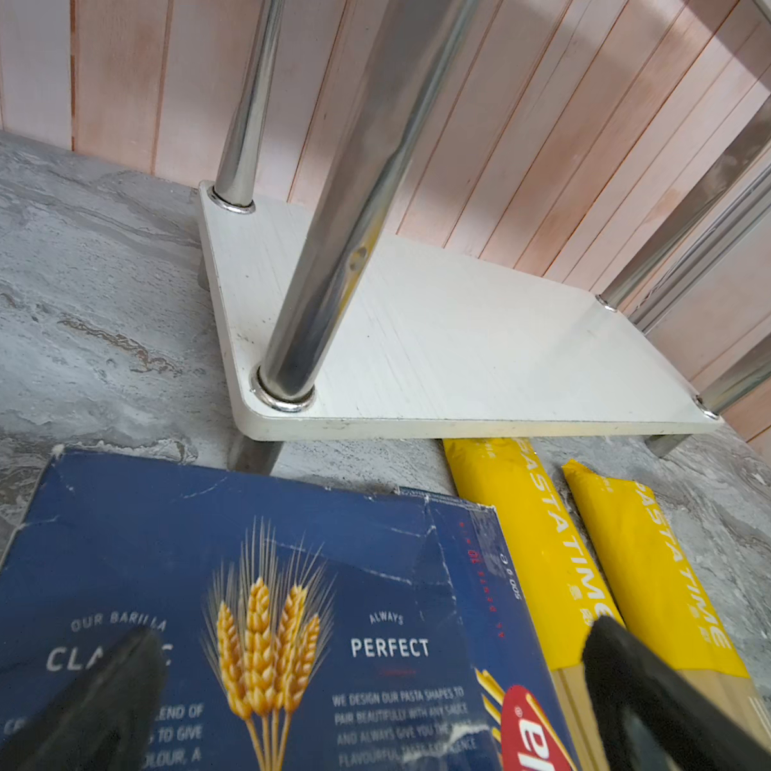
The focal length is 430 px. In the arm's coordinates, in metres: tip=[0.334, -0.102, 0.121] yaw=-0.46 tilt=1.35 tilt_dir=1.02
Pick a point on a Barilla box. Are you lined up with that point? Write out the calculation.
Barilla box: pixel (181, 567)
Where the gripper would land if lowered vertically: (319, 693)
Offset right in the picture ≈ -0.045 m
Offset up in the picture ≈ 0.025 m
Picture right, in the arm's axes = (cos(yaw), sin(yaw)) = (cos(-0.46), sin(-0.46)) = (0.896, -0.444)
Picture up, in the arm's axes = (-sin(yaw), cos(yaw)) = (0.444, 0.896)
Move = offset right · picture right + offset up · picture up = -0.045 · (0.896, -0.444) + 0.025 · (0.444, 0.896) = (-0.029, 0.042) m
Target = tip + move = (0.334, -0.102) + (-0.029, 0.042) = (0.305, -0.060) m
Length of the move = √((-0.029)² + 0.042²) = 0.051 m
Lined up (within 0.02 m)? 0.051 ≥ 0.02, so no
